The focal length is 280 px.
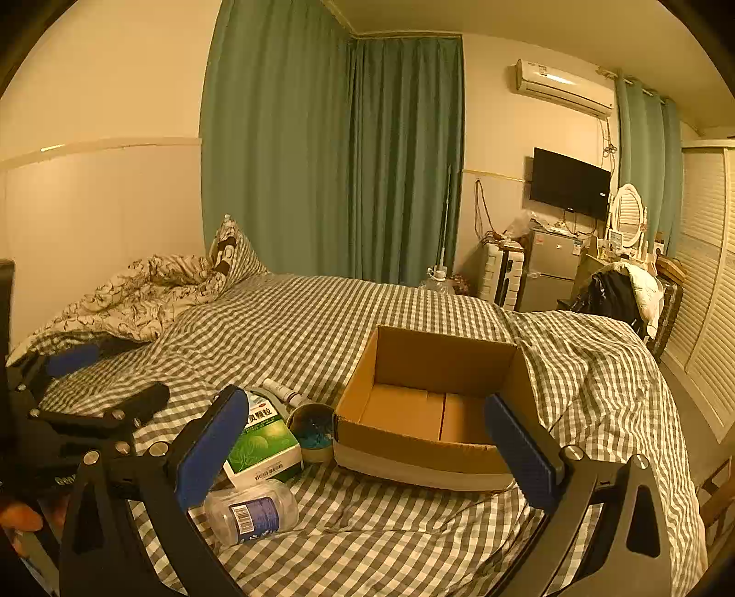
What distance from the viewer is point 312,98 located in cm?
141.4

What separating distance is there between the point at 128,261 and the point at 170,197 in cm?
25.6

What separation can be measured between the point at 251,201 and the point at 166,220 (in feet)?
1.786

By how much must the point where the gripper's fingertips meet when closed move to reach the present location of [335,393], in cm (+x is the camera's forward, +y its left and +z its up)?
(32.4, 5.4, -10.5)

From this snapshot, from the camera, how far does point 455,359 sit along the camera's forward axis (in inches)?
15.89

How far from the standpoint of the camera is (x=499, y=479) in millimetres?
243

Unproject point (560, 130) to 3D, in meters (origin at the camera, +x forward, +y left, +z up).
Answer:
(1.539, -1.553, 1.425)

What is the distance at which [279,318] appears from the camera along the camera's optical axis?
2.156ft

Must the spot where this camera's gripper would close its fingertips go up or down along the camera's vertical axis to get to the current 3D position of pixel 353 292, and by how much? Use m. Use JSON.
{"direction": "up", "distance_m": 0.078}

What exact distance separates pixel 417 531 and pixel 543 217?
2.319 meters

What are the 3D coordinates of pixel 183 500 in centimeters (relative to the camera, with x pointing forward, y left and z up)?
(5.3, 5.2, -5.4)

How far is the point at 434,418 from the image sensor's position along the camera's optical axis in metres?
0.390

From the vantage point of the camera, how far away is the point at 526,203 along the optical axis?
188.1 cm

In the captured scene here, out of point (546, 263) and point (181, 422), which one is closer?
point (181, 422)

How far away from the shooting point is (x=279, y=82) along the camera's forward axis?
1075 mm

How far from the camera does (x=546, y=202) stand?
179.1 cm

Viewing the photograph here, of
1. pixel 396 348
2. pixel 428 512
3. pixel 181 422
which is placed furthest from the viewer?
pixel 396 348

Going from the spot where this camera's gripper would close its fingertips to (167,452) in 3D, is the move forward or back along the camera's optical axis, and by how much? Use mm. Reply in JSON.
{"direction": "back", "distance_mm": 68}

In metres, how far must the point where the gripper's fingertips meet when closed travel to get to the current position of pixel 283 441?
0.208

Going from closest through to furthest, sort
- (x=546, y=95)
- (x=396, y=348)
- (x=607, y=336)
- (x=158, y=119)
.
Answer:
1. (x=396, y=348)
2. (x=607, y=336)
3. (x=158, y=119)
4. (x=546, y=95)

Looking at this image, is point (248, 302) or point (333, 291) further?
point (333, 291)

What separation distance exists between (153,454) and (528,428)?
121 mm

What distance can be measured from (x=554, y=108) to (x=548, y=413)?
95.59 inches

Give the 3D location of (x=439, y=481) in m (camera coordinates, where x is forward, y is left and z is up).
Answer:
(0.259, -0.079, -0.187)

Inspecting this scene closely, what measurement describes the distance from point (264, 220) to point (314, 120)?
814 mm

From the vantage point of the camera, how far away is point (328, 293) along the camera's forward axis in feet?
2.571

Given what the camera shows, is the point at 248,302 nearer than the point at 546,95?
Yes
